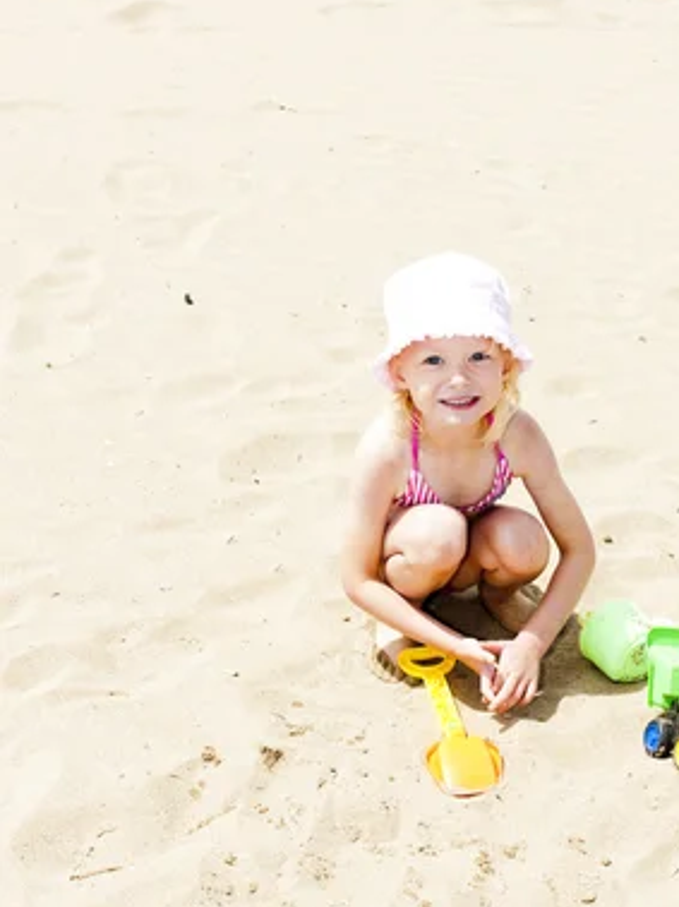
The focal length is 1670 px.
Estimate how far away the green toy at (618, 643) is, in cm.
361.5
